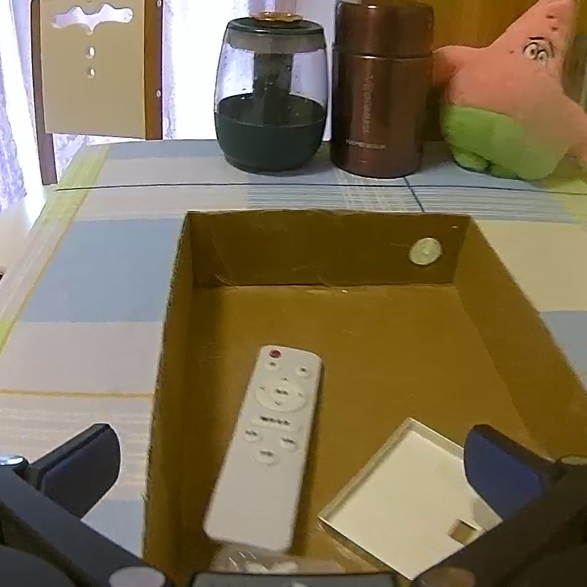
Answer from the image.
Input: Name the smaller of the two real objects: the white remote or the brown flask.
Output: the white remote
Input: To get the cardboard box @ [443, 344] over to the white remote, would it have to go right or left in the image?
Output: left
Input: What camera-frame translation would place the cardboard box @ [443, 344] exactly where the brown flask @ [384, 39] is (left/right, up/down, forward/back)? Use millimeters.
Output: left: 11mm, up: 294mm, forward: 134mm
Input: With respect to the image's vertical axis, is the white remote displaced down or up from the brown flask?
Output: down
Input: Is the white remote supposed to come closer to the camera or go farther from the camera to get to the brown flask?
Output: farther
